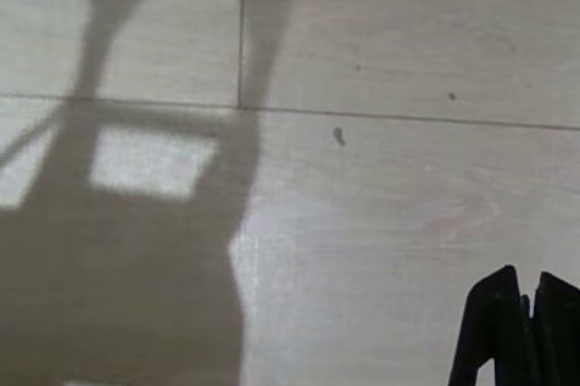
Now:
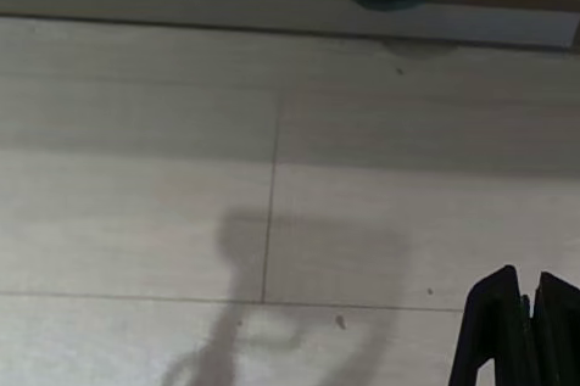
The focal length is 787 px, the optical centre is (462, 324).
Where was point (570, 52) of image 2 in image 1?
out of view
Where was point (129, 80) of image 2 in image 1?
out of view
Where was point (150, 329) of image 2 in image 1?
[100, 140]
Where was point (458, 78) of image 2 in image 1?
out of view
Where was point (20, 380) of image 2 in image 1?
out of view
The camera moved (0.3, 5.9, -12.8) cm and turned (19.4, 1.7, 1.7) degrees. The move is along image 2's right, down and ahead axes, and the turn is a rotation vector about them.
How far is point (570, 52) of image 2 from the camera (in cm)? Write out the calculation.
Same point in image 1: out of view, so can't triangulate
Depth by eye ≈ 72.7 cm
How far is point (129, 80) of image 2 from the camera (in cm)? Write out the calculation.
Same point in image 1: out of view, so can't triangulate
Depth by eye ≈ 68.8 cm
